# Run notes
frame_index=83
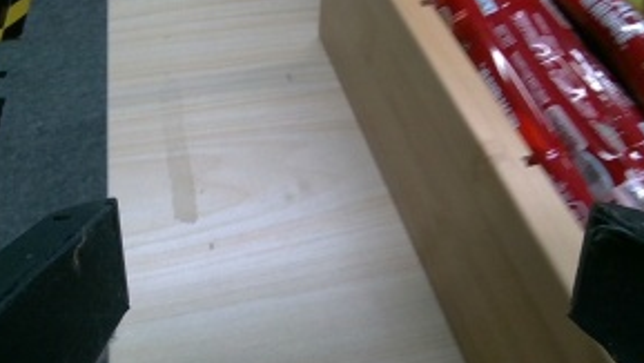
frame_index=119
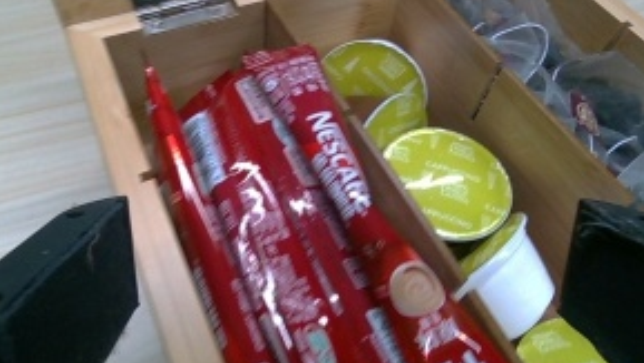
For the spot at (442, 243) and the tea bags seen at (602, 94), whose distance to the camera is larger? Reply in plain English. My answer is the tea bags seen at (602, 94).
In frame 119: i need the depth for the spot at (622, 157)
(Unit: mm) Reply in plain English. Maybe 204 millimetres.
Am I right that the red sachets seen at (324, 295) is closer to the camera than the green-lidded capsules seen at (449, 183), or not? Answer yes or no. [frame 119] Yes
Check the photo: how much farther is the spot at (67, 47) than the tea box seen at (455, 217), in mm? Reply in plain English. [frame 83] It's 952 millimetres deeper.
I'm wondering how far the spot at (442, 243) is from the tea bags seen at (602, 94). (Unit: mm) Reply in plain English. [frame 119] Best guess: 122 millimetres.
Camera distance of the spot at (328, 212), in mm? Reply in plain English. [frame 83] The camera is 204 millimetres from the spot at (328, 212).
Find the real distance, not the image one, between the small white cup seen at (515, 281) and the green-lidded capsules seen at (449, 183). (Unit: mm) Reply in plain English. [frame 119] Roughly 45 millimetres.
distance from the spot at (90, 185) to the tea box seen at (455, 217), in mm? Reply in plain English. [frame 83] 885 millimetres or so.
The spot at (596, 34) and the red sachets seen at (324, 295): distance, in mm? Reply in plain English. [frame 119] Around 184 millimetres.
